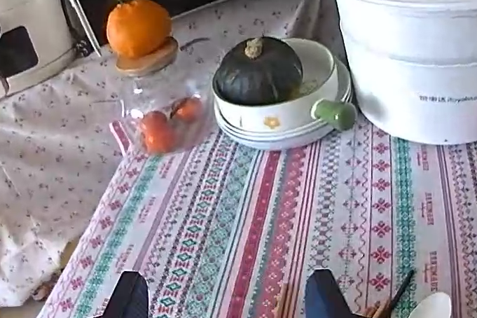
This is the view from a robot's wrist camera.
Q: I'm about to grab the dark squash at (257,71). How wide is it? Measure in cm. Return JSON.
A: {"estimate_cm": 10.3}
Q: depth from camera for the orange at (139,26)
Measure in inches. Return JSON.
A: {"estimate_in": 19.0}
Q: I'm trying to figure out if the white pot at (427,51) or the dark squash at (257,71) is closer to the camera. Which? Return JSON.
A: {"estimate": "white pot"}
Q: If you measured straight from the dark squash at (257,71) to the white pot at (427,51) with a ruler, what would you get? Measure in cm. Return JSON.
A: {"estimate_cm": 18.9}
